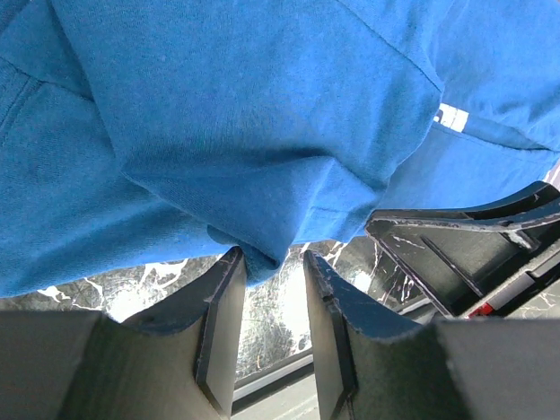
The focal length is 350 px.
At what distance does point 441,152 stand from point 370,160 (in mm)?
112

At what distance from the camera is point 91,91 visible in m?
0.131

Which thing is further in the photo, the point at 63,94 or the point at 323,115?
the point at 323,115

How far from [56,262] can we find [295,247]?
0.488ft

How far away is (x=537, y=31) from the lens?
11.58 inches

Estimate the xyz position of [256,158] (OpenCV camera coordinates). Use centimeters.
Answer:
(-1.2, -2.6, 17.9)

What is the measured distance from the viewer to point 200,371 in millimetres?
75

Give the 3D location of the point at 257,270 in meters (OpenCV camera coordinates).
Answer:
(-0.010, 0.027, 0.159)

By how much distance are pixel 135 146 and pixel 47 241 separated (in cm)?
5.5

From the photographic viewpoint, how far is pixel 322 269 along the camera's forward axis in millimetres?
121

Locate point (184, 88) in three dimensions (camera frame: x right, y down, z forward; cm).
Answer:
(-4.0, -5.0, 14.4)

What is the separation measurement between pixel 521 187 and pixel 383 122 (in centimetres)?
35.3

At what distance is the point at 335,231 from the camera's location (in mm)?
245

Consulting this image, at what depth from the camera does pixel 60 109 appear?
0.415 ft

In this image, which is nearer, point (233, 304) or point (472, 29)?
point (233, 304)

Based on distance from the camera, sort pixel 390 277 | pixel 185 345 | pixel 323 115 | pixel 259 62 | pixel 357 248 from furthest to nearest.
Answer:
pixel 390 277 > pixel 357 248 > pixel 323 115 > pixel 259 62 > pixel 185 345

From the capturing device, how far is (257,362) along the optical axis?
29.0 centimetres

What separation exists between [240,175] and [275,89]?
0.146 ft

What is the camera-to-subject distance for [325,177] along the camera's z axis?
20.2 cm

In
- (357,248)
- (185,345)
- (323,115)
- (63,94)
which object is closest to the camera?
(185,345)

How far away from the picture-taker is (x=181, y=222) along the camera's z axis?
176 millimetres

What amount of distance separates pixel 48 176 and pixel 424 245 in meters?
0.206

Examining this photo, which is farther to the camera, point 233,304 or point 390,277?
point 390,277
